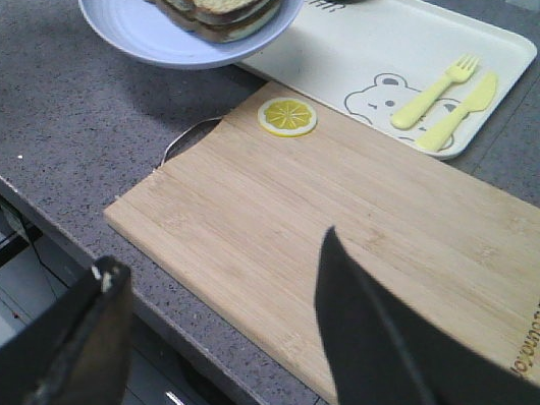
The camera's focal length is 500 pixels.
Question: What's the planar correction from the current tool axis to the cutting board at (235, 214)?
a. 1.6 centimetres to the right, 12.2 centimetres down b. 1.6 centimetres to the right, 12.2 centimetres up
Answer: a. 1.6 centimetres to the right, 12.2 centimetres down

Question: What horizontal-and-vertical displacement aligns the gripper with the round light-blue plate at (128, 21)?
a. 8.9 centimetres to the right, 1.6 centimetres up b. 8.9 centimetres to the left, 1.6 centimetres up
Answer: b. 8.9 centimetres to the left, 1.6 centimetres up

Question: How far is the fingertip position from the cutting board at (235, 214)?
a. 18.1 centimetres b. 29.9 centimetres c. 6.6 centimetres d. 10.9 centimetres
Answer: b. 29.9 centimetres

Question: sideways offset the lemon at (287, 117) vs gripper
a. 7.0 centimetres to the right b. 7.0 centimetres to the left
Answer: a. 7.0 centimetres to the right

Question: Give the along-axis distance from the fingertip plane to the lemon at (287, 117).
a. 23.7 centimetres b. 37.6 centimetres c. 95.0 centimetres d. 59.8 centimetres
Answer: b. 37.6 centimetres

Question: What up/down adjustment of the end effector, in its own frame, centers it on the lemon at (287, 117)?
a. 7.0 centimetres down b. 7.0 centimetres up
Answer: a. 7.0 centimetres down

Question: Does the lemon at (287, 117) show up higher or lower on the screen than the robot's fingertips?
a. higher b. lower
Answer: a. higher

